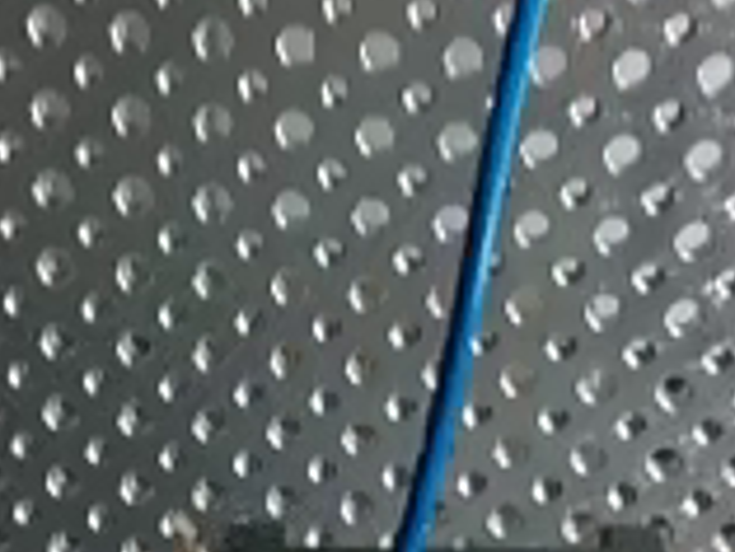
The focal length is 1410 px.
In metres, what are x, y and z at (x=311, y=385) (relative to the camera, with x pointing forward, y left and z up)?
(0.366, 0.015, -0.029)

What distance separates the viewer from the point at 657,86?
1.108ft

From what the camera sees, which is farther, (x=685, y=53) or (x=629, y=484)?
(x=629, y=484)

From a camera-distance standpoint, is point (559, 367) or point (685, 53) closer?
point (685, 53)

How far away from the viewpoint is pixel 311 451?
0.371m

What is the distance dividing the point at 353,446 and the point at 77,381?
74 millimetres

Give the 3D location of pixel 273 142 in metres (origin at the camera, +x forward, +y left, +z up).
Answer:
(0.351, 0.023, 0.032)

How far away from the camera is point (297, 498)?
37.8cm

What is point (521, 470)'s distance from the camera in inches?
14.43

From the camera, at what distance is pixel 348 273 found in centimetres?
35.7

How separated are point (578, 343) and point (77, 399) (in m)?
0.132

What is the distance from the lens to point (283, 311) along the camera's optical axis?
0.362m

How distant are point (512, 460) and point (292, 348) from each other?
6.5cm

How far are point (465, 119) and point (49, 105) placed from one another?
4.03 inches

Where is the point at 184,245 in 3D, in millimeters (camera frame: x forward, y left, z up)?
(361, 46, 7)

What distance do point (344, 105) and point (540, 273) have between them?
6.3cm

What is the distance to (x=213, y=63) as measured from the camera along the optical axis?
1.139 ft

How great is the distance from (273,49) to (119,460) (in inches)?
4.60

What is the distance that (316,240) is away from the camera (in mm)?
356

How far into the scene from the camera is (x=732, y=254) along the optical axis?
0.346m
